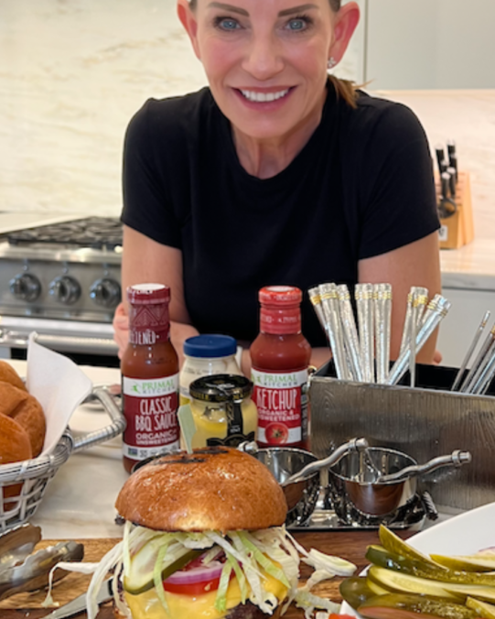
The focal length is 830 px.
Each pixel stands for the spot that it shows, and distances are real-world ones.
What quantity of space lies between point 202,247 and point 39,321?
4.29 feet

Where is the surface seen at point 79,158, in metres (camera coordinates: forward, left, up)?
(3.40, 0.68, 0.61)

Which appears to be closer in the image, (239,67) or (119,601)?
(119,601)

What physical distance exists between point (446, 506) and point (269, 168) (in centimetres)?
79

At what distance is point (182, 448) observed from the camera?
1.17 meters

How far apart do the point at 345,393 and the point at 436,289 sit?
1.92ft

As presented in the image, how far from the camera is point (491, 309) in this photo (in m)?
2.50

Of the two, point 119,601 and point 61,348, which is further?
point 61,348

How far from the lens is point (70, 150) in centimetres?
341

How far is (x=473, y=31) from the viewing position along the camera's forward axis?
2568 mm

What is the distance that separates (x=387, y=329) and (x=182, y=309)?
68 centimetres

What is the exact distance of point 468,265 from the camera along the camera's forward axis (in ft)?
8.48

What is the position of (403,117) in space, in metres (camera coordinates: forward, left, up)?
(1.57, -0.30, 0.37)

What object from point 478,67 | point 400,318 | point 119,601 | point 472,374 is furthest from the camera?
point 478,67

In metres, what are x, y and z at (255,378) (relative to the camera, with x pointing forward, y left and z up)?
(1.09, -0.01, -0.09)

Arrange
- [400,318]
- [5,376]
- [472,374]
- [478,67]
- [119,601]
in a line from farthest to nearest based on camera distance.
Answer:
[478,67]
[400,318]
[5,376]
[472,374]
[119,601]

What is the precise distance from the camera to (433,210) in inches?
60.6

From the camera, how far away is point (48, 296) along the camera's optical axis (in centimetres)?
277

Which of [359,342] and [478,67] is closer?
[359,342]

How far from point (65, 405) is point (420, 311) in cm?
49

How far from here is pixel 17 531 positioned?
0.93 metres

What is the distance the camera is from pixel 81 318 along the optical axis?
9.01 ft

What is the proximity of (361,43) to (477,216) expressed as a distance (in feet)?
2.61
